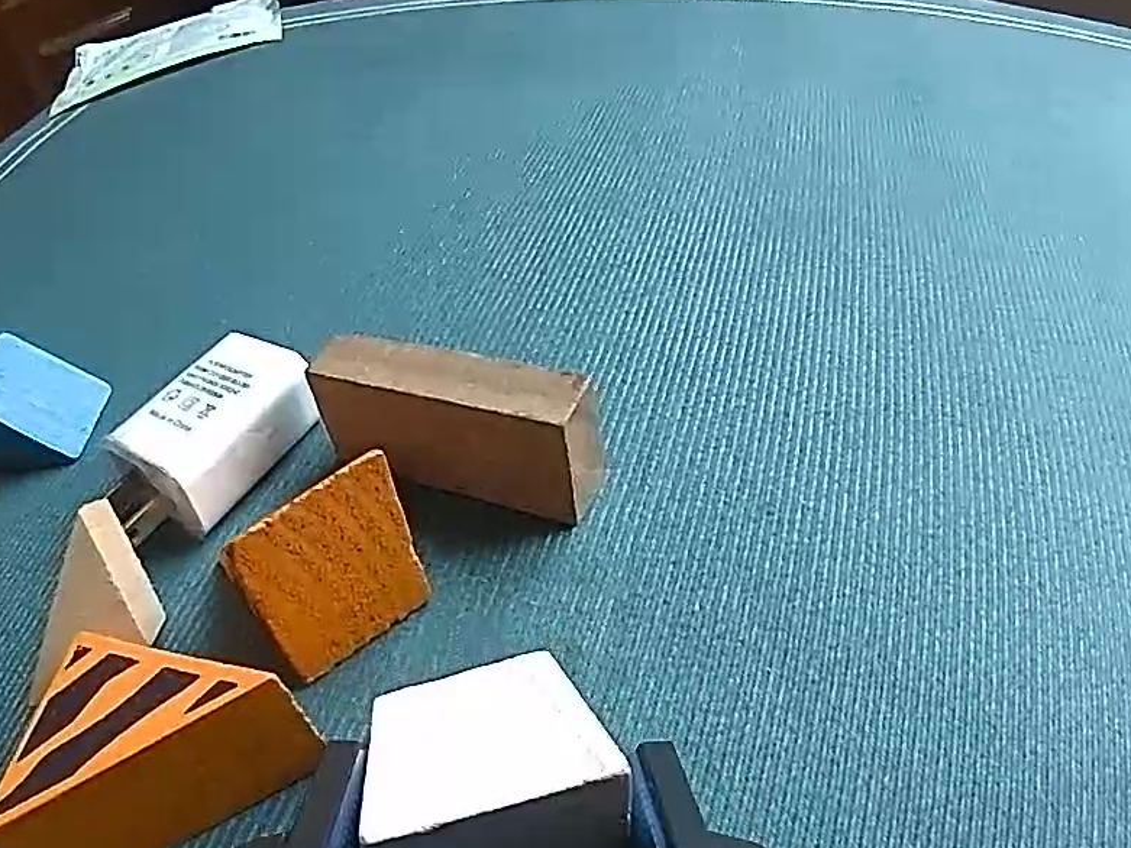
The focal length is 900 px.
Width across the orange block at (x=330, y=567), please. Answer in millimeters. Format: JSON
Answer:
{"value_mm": 31}
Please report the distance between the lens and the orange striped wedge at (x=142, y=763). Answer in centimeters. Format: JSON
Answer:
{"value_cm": 12.5}
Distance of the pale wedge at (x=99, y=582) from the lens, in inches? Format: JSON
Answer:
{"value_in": 5.8}
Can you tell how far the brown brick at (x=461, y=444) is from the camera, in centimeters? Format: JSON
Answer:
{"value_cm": 17.3}
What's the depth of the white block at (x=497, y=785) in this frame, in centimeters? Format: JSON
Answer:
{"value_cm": 9.4}
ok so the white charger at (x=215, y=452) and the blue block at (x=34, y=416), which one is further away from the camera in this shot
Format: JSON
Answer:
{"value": "blue block"}
